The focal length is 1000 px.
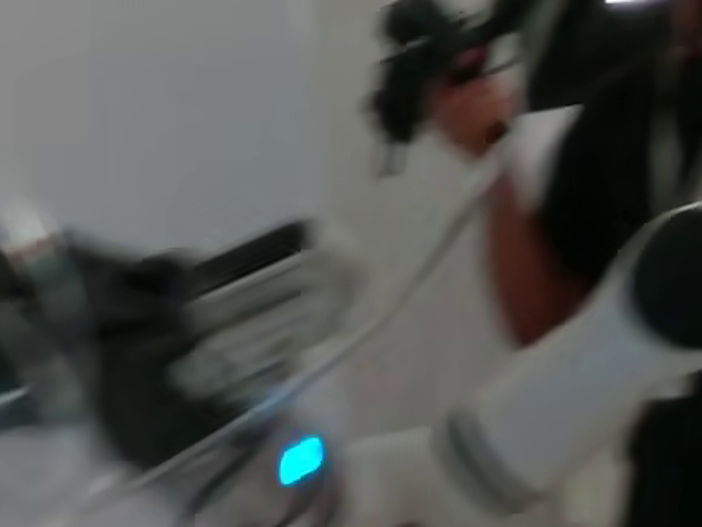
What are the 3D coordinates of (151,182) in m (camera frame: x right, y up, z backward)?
(-0.164, 0.067, -0.818)

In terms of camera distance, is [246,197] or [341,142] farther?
[341,142]

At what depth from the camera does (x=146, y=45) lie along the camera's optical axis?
2.754 ft

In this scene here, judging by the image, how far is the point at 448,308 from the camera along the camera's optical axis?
1.882 m

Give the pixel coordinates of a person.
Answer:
(630,128)

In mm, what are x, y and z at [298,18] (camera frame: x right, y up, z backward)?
(-45, 205, -847)

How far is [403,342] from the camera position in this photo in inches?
73.73

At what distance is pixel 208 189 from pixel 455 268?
1.125m

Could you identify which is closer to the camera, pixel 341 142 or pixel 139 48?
pixel 139 48

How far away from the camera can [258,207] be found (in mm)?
816

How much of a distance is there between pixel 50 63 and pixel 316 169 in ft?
0.791

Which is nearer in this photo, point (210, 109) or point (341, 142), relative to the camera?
point (210, 109)

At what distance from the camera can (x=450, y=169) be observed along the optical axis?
1.934 meters

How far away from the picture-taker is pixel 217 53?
0.839 m

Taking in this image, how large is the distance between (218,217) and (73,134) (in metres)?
0.141

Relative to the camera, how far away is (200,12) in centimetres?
84.6

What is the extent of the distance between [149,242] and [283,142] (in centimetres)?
13.7

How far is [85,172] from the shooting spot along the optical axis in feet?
2.685
